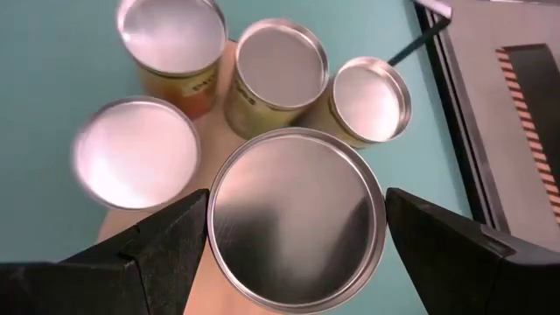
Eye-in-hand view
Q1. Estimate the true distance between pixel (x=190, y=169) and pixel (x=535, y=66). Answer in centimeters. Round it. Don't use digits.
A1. Two hundred forty-two centimetres.

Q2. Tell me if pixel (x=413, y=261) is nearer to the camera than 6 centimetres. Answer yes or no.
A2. No.

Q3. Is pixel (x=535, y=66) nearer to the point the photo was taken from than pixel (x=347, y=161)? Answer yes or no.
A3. No.

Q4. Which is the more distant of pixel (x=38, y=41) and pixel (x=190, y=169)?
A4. Pixel (x=38, y=41).

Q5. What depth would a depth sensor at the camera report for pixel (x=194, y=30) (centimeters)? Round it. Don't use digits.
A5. Nineteen centimetres.

